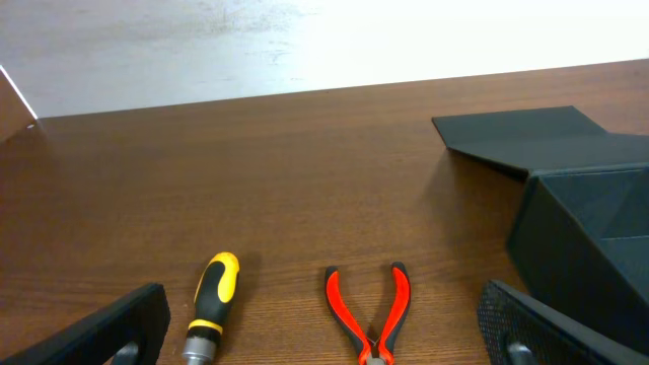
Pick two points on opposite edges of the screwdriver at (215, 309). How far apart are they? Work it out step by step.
True size ≈ 2.4 cm
Endpoints: (195, 305), (228, 313)
Apparent size = √((228 - 195)² + (313 - 305)²) = 34 px
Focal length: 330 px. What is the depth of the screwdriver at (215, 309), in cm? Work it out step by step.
Depth = focal length · true size / apparent size = 330 · 2.4 / 34 = 23.3 cm
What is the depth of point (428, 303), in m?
0.258
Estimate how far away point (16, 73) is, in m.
0.572
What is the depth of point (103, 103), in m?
0.611
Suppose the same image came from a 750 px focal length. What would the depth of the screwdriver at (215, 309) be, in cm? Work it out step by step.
Depth = focal length · true size / apparent size = 750 · 2.4 / 34 = 52.9 cm
